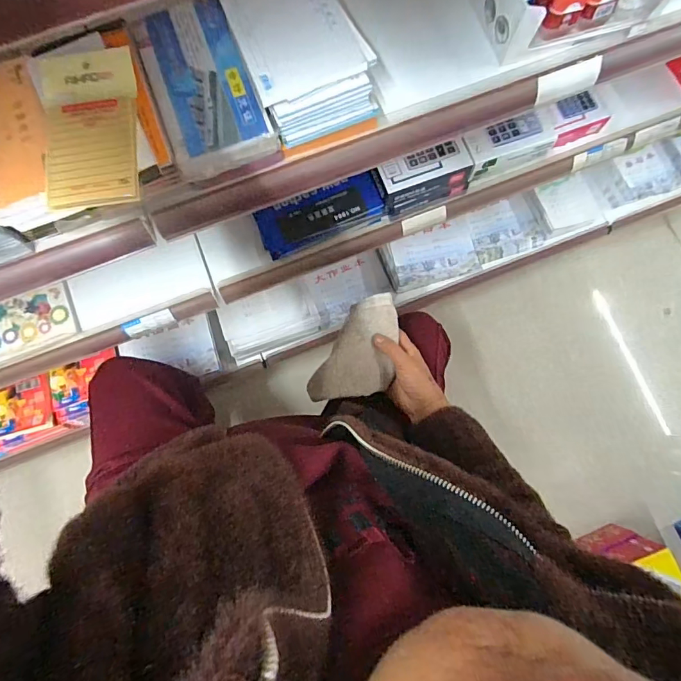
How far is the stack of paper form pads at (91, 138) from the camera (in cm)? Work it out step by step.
Endpoints: (80, 52), (100, 206)
Actual size ≈ 14.0 cm
Apparent size = √((100 − 80)² + (206 − 52)²) = 155 px
Focal length ≈ 430 px
Distance from the camera = focal length × actual size ÷ apparent size = 430 × 14.0 ÷ 155 = 38.8 cm
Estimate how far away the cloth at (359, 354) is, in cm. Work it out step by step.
Endpoints: (390, 293), (326, 401)
Actual size ≈ 17.1 cm
Apparent size = √((390 − 326)² + (401 − 293)²) = 126 px
Distance from the camera = focal length × actual size ÷ apparent size = 430 × 17.1 ÷ 126 = 58.4 cm
